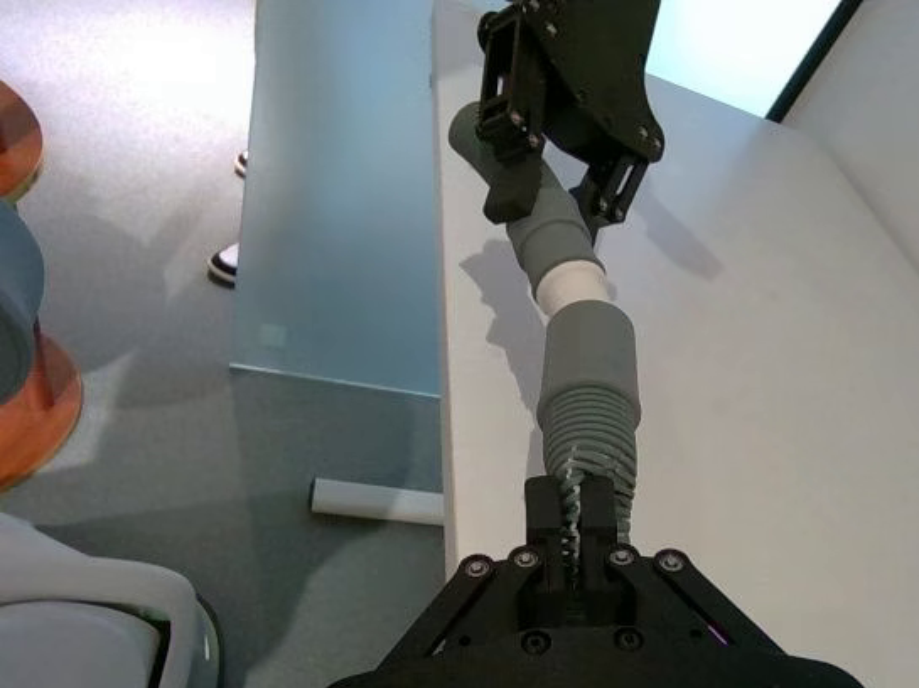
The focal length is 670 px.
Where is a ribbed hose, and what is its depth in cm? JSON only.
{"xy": [591, 422], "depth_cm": 18.4}
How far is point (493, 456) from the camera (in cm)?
32.1
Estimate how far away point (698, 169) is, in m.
0.681
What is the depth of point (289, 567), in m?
1.305
